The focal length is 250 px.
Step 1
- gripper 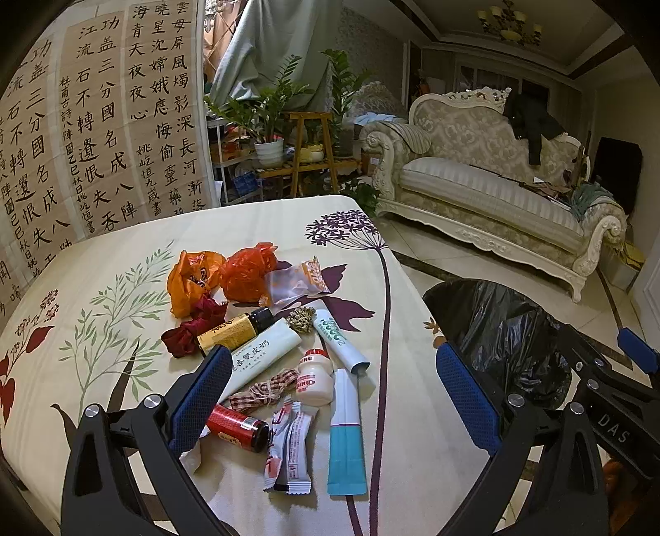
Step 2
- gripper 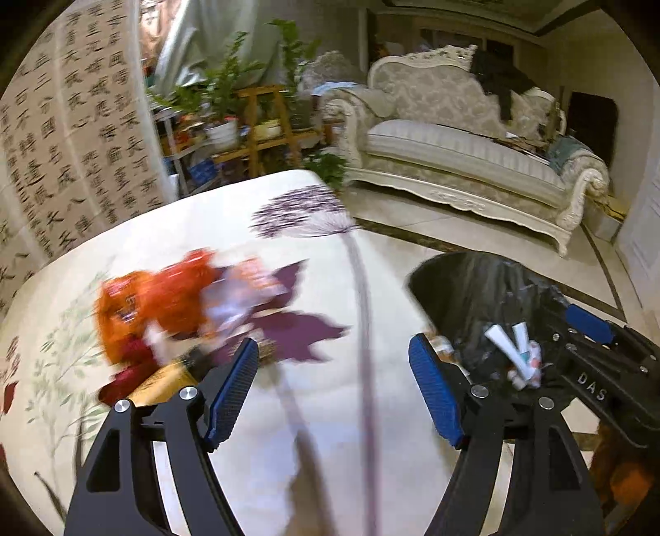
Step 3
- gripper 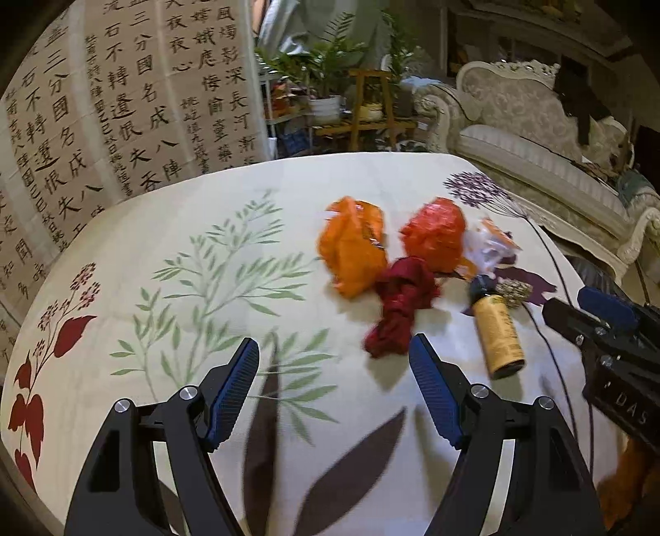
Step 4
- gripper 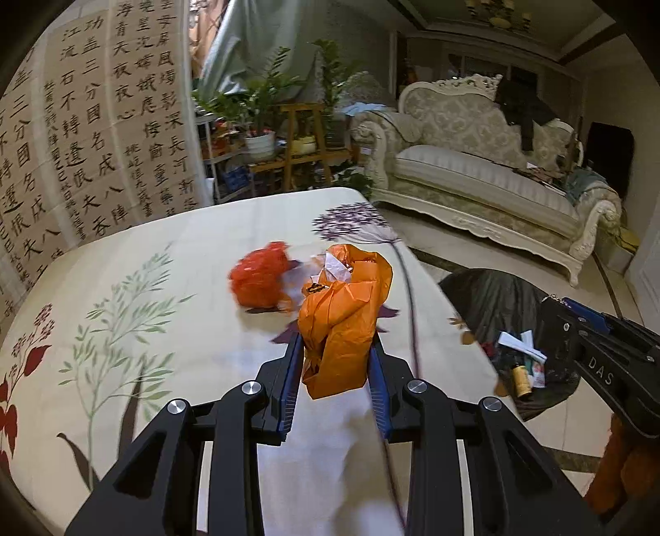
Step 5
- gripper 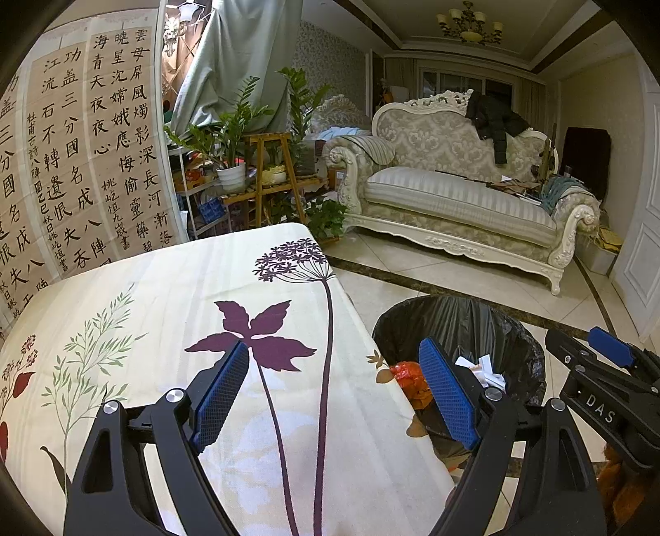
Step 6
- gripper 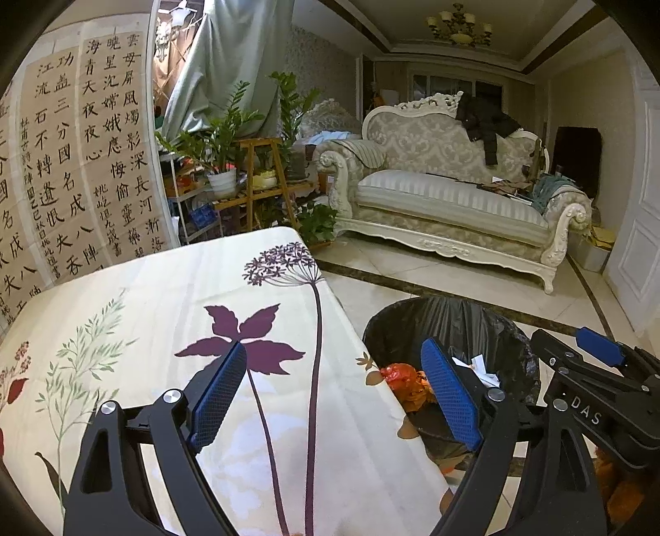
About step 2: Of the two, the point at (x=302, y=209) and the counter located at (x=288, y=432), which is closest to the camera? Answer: The closer one is the counter located at (x=288, y=432).
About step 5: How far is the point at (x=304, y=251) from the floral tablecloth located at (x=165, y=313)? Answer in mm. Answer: Roughly 226 mm.
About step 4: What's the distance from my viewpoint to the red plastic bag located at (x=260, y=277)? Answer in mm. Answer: The red plastic bag located at (x=260, y=277) sits about 213 mm away.
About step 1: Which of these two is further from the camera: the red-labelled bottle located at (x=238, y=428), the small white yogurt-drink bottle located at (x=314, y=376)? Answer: It would be the small white yogurt-drink bottle.
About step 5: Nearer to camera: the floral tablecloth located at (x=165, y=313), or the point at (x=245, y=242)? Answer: Closer: the floral tablecloth located at (x=165, y=313)
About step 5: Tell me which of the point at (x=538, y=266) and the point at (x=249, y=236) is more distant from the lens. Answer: The point at (x=538, y=266) is farther.
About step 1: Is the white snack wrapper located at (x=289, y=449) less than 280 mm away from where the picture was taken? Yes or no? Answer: Yes.
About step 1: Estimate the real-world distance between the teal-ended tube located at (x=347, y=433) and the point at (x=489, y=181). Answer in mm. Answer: 1572 mm or so.
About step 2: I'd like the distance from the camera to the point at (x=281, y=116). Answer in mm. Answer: I'd say 1002 mm.
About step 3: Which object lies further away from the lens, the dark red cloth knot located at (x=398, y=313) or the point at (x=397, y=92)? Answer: The point at (x=397, y=92), I'd say.
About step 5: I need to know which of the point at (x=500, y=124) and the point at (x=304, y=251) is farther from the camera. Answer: The point at (x=500, y=124) is further away.
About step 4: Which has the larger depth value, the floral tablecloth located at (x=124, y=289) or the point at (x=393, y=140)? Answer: The point at (x=393, y=140) is deeper.
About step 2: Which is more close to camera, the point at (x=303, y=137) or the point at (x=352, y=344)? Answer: The nearer one is the point at (x=352, y=344).
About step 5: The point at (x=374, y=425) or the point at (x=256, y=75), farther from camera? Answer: My answer is the point at (x=256, y=75).
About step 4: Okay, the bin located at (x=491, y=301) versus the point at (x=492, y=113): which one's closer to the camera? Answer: The bin located at (x=491, y=301), it seems.
